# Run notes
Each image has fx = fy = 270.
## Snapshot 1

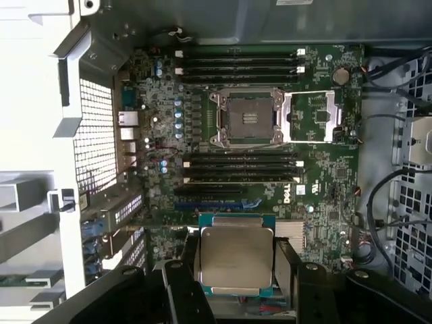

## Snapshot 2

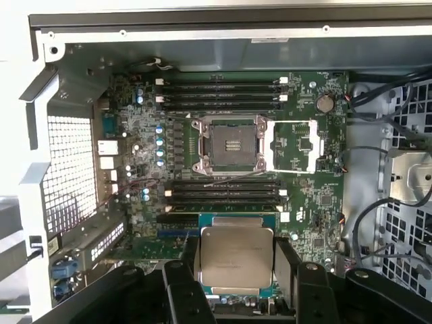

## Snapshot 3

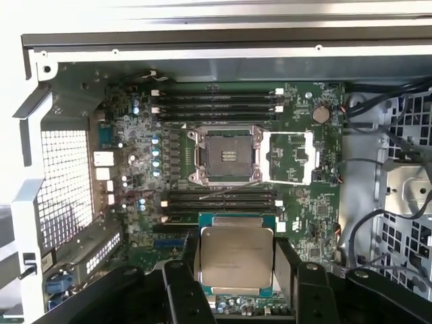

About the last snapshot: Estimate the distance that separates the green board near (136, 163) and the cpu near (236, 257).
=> 8.8 inches
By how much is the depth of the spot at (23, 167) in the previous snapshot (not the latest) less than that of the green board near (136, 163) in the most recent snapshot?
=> 5.4 inches
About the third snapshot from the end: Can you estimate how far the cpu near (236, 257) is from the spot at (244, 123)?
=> 8.5 inches
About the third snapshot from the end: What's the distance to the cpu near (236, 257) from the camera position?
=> 6.3 inches
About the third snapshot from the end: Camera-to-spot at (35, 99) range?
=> 14.5 inches
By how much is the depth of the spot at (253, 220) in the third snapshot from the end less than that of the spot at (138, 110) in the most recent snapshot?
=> 6.5 inches
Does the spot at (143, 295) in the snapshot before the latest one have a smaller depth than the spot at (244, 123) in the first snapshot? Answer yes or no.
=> yes
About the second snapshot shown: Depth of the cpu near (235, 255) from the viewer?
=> 6.3 inches
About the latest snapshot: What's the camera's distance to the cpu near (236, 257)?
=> 6.3 inches
